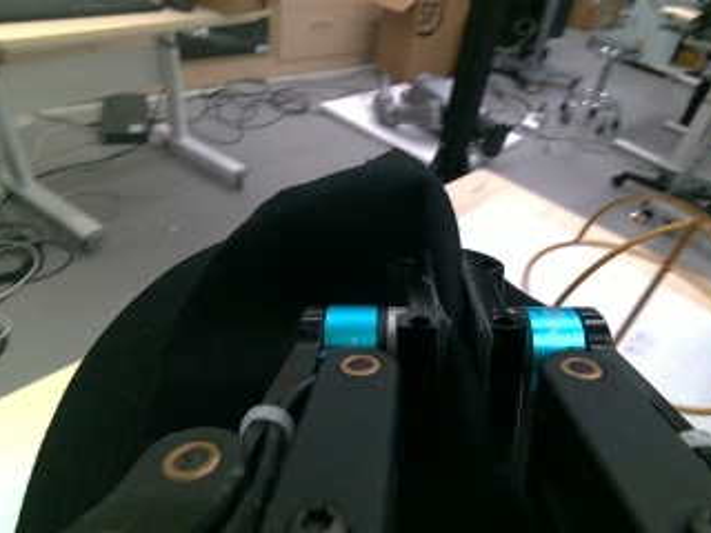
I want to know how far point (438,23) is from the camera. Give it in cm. 287.9
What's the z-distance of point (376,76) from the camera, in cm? 312.6
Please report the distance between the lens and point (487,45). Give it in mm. 1382
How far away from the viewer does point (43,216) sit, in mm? 1631
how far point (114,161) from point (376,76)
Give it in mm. 1783
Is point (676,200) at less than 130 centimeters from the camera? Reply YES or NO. NO
